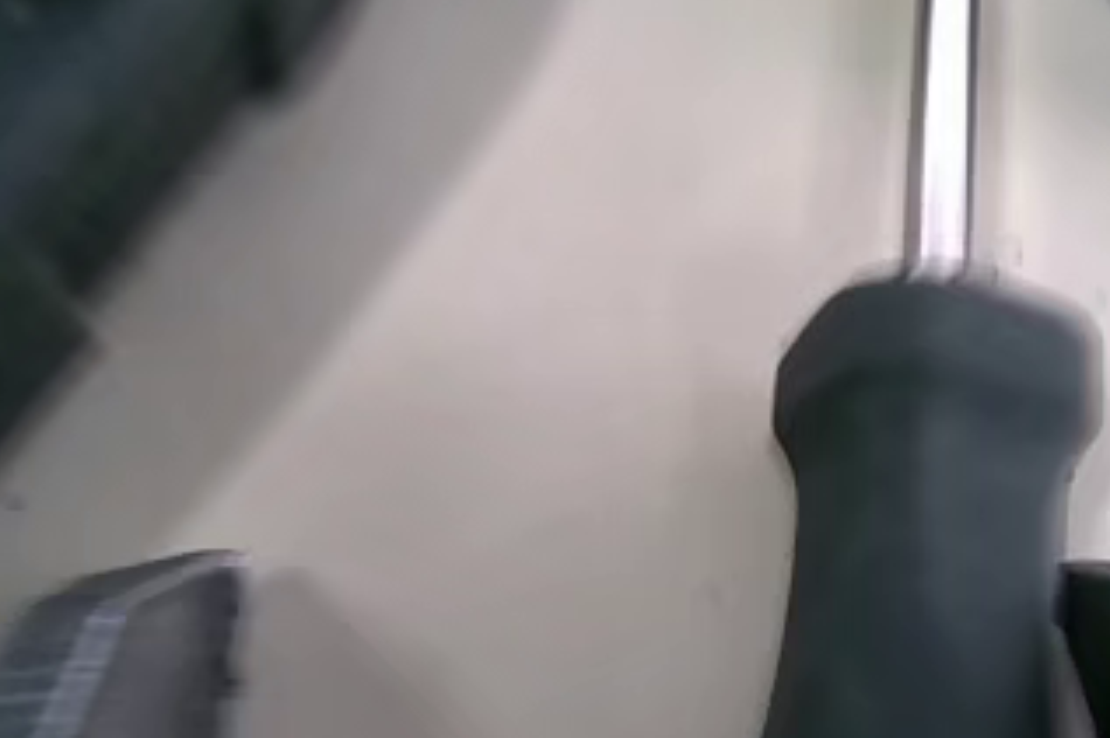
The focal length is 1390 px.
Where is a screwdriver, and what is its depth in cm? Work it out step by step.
Pixel: (936, 389)
Edge pixels: (776, 396), (1094, 406)
Apparent size = √((1094 − 776)² + (406 − 396)²) = 318 px
True size ≈ 2.3 cm
Depth = focal length × true size / apparent size = 1390 × 2.3 / 318 = 10.1 cm
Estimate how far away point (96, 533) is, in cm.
11.1
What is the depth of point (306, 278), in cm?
12.0
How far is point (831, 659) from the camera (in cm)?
9.4
